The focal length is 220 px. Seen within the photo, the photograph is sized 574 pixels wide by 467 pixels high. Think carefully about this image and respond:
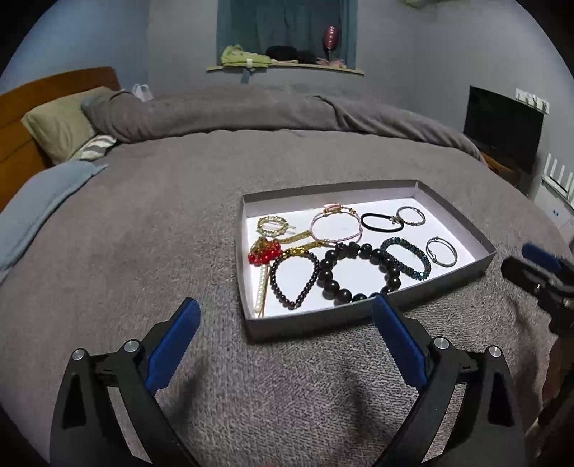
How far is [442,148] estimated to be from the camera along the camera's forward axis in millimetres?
680

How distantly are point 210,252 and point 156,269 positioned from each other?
0.068 m

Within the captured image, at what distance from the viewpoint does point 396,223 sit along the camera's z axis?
28.5 centimetres

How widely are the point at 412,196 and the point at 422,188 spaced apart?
0.026 m

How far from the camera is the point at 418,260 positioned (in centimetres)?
22.7

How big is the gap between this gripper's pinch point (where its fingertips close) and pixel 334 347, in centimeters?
6.5

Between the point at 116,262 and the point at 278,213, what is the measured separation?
236mm

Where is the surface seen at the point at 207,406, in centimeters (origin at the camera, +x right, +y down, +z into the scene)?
(-5.3, 11.2, 10.9)

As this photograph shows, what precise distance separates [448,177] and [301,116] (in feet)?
1.709

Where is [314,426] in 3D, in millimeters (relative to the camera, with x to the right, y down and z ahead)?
(18, 122, 104)

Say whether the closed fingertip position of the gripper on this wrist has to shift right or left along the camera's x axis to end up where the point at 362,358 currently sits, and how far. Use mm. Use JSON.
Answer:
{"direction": "right", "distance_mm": 57}

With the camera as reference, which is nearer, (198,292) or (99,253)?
(198,292)

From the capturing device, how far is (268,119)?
69.6cm

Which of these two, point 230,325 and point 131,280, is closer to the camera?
point 230,325

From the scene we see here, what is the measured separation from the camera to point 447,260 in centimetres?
22.2

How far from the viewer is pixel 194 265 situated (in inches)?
9.01

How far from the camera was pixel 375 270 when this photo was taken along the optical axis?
0.221 meters

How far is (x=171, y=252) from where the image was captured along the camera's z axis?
245 mm

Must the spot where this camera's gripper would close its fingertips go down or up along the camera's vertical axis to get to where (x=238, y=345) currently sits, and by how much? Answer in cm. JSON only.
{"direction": "down", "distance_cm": 4.9}

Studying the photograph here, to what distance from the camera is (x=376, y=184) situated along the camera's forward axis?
0.318 meters

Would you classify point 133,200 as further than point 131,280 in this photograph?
Yes

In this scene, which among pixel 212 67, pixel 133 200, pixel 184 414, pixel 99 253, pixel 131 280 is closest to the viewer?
pixel 184 414

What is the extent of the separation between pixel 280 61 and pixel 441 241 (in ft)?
7.658

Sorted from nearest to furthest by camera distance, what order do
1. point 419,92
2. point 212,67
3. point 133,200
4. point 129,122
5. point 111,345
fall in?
point 111,345 < point 133,200 < point 129,122 < point 212,67 < point 419,92

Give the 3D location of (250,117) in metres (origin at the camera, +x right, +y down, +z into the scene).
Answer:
(-0.128, -0.426, 0.694)

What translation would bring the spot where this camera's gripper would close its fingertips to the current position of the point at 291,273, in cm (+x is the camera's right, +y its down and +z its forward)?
(0.4, 0.1, 9.2)

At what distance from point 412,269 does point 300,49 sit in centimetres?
296.3
